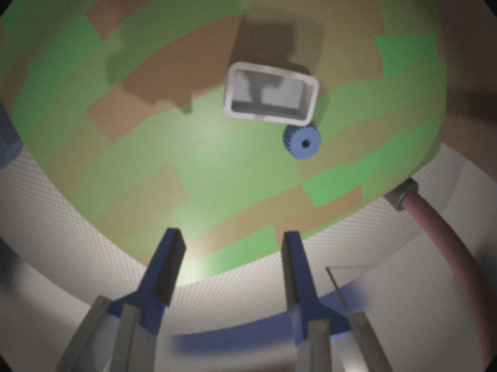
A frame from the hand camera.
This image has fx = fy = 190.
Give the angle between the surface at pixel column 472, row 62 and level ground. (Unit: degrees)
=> 90 degrees
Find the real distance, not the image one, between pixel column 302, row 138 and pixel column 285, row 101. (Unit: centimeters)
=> 4.5 centimeters
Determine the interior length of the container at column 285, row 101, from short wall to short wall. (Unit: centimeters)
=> 7.8 centimeters
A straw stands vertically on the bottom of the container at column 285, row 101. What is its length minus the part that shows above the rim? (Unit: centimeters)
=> 2.5 centimeters
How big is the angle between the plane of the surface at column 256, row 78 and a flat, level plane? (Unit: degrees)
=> 0 degrees
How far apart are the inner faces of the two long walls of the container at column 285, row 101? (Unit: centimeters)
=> 4.2 centimeters
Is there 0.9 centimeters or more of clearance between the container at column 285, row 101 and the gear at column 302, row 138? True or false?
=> False
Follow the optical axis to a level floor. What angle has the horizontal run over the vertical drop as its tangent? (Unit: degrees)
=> 36 degrees
